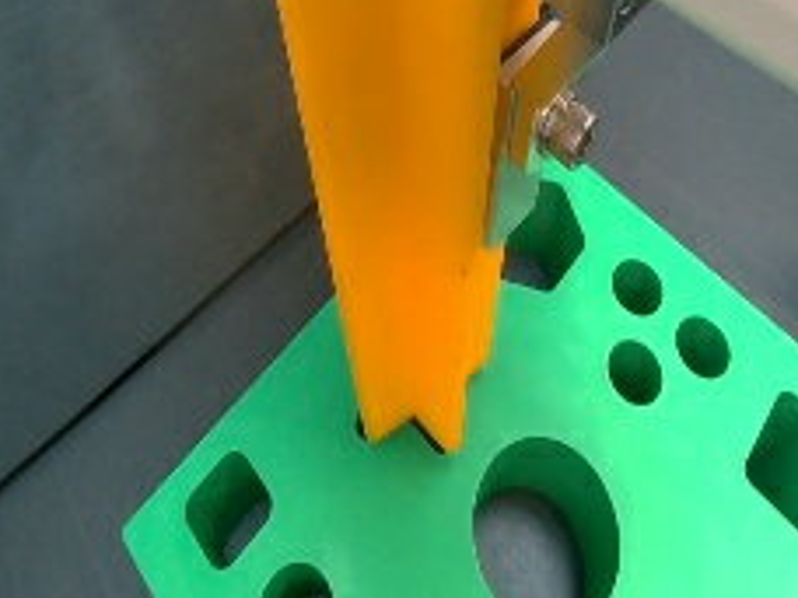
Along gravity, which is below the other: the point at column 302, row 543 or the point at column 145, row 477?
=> Of the point at column 302, row 543 and the point at column 145, row 477, the point at column 145, row 477 is lower.
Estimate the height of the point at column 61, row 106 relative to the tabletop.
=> Measured up from the tabletop, the point at column 61, row 106 is at 8 cm.
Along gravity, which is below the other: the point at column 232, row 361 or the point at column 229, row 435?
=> The one that's lower is the point at column 232, row 361.
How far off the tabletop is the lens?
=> The lens's height over the tabletop is 25 cm.
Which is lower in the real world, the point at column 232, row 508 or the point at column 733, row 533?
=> The one that's lower is the point at column 232, row 508.
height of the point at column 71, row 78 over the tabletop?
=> Measured up from the tabletop, the point at column 71, row 78 is at 8 cm.
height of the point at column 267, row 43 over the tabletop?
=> The point at column 267, row 43 is 6 cm above the tabletop.
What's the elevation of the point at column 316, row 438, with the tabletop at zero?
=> The point at column 316, row 438 is 5 cm above the tabletop.
